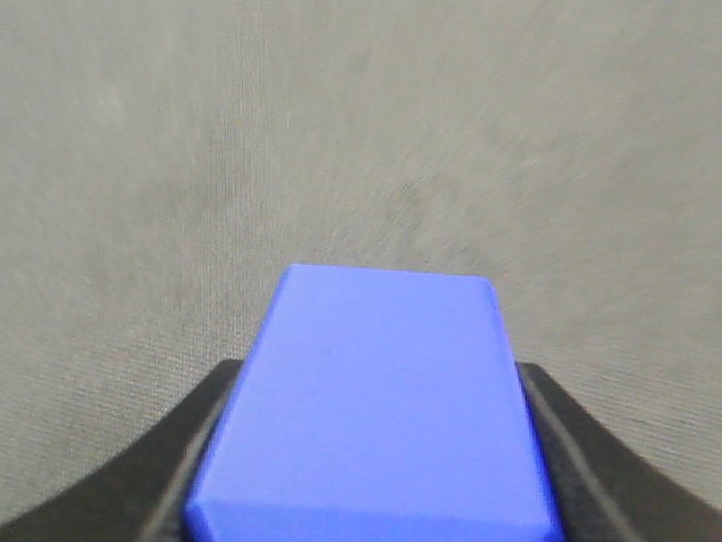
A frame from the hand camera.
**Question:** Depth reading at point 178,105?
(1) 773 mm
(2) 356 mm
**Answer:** 2

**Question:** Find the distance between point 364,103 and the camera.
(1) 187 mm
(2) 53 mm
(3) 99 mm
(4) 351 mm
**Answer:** 4

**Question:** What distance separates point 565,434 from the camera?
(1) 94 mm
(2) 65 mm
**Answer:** 1

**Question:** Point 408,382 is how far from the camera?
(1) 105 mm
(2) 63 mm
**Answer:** 1

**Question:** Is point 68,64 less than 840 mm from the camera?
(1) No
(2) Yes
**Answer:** 2

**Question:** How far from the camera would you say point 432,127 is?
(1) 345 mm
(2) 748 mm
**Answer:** 1

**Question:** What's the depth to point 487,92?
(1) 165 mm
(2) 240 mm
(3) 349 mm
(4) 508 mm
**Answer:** 3

